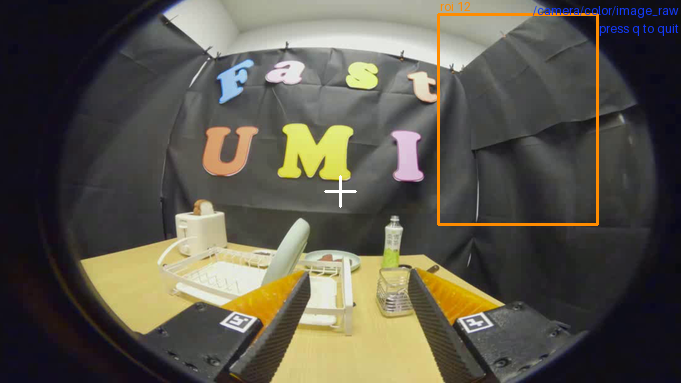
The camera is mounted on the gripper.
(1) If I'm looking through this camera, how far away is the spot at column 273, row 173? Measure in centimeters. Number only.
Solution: 91.9
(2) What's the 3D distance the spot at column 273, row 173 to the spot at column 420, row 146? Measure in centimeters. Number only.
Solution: 75.2
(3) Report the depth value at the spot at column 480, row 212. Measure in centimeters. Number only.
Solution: 89.0
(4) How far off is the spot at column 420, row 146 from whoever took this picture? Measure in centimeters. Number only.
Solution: 96.7
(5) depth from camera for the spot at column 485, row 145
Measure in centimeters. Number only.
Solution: 83.5
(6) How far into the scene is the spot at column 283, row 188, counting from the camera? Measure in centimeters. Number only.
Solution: 91.8
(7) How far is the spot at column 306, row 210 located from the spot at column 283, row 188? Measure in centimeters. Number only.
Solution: 16.0
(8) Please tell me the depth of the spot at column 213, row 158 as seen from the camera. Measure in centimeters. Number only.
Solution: 89.6
